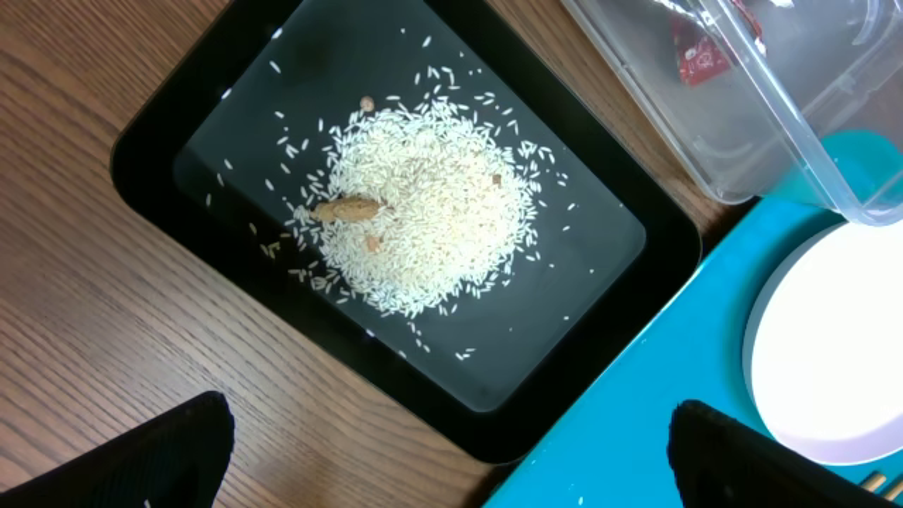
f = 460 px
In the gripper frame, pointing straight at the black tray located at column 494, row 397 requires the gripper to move down.
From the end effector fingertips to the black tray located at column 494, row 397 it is 220 millimeters.
